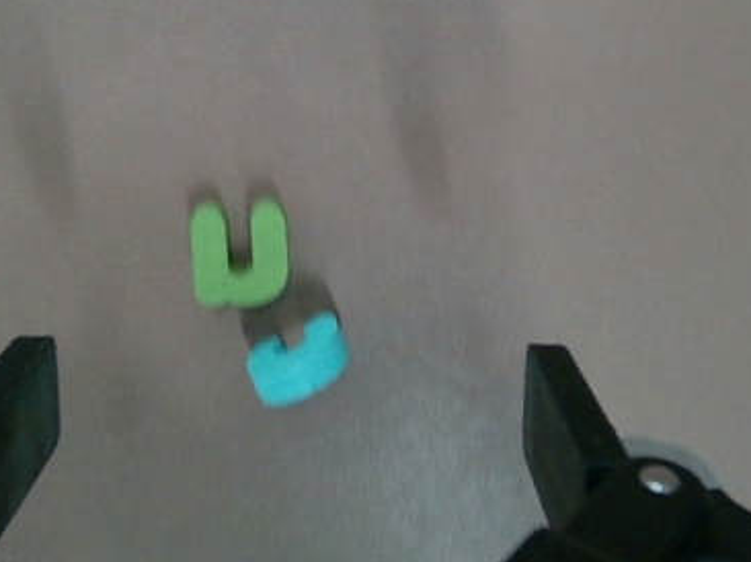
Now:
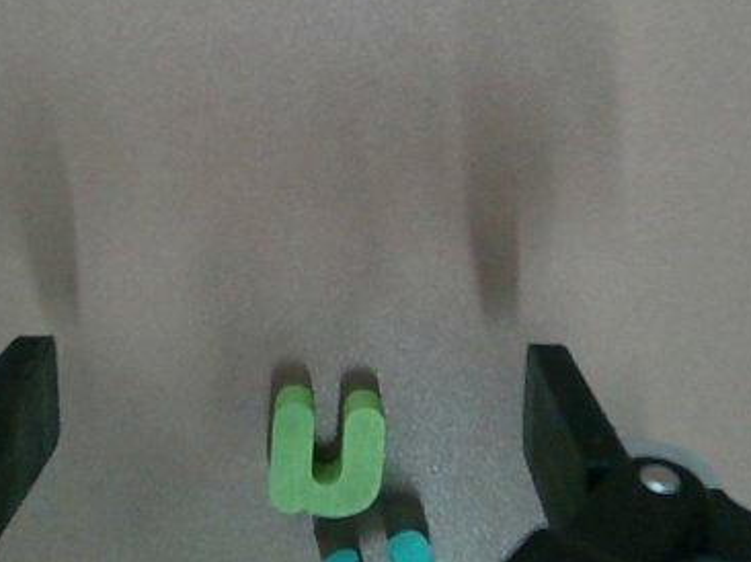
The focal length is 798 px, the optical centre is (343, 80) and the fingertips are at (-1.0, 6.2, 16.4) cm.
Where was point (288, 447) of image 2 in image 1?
[206, 250]
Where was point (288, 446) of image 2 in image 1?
[206, 248]
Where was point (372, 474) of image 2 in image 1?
[280, 264]
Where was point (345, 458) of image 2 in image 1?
[256, 254]
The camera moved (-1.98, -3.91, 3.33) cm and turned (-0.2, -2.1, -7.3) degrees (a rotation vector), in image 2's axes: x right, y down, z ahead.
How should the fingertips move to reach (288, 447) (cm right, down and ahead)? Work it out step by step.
In image 1: (206, 250)
Lens distortion: small
Corrected for the turn = (206, 250) rotated by (0.2, 2.1, 7.3) degrees = (216, 229)
Disparity in y = 229 − 447 = -218 px
Pixels from centre = 229 − 80 = 149 px
Depth = (focal length × move down − pixels from centre × move ahead) ÷ disparity = (798 × (-3.91) − 149 × 3.33) ÷ (-218) = (-3120.18 − 496.17) ÷ (-218) = -3616.35 ÷ (-218) = 16.6 cm
Right of the camera = (x − centre x) × depth ÷ focal length = (288 − 343) × 16.6 ÷ 798 = -1.1 cm
Down from the camera = (y − centre y) × depth ÷ focal length = (447 − 80) × 16.6 ÷ 798 = 7.6 cm
Offset = (right, down, depth) − fingertips = (-1.1, 7.6, 16.6) − (-1.0, 6.2, 16.4) = (-0.1, 1.4, 0.2) cm
Between the fingers? maybe
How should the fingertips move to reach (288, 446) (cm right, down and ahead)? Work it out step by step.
In image 1: (206, 248)
Lens distortion: small
Corrected for the turn = (206, 248) rotated by (0.2, 2.1, 7.3) degrees = (216, 227)
Disparity in y = 227 − 446 = -219 px
Pixels from centre = 227 − 80 = 147 px
Depth = (focal length × move down − pixels from centre × move ahead) ÷ disparity = (798 × (-3.91) − 147 × 3.33) ÷ (-219) = (-3120.18 − 489.51) ÷ (-219) = -3609.69 ÷ (-219) = 16.5 cm
Right of the camera = (x − centre x) × depth ÷ focal length = (288 − 343) × 16.5 ÷ 798 = -1.1 cm
Down from the camera = (y − centre y) × depth ÷ focal length = (446 − 80) × 16.5 ÷ 798 = 7.6 cm
Offset = (right, down, depth) − fingertips = (-1.1, 7.6, 16.5) − (-1.0, 6.2, 16.4) = (-0.1, 1.4, 0.1) cm
Between the fingers? maybe
